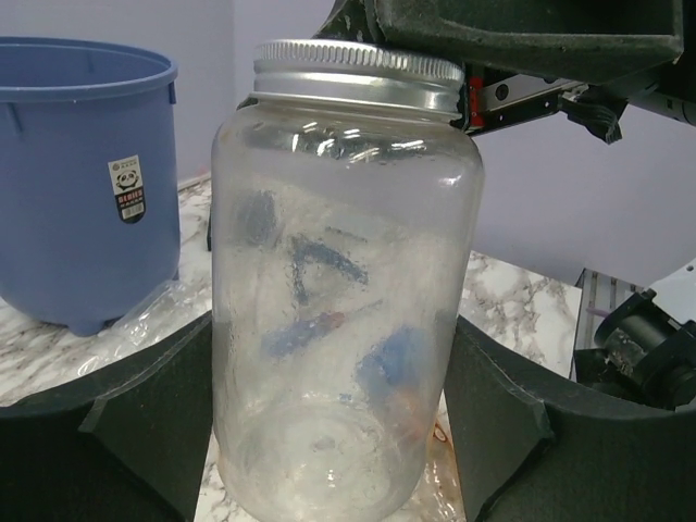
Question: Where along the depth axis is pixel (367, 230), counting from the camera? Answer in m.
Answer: 0.097

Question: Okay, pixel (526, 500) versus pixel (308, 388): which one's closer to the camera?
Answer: pixel (526, 500)

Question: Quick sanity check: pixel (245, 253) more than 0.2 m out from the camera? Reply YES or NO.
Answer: NO

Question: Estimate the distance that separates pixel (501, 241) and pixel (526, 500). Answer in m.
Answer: 0.723

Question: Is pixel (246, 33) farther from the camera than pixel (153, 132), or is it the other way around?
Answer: pixel (246, 33)

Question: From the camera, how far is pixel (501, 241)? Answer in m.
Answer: 0.753

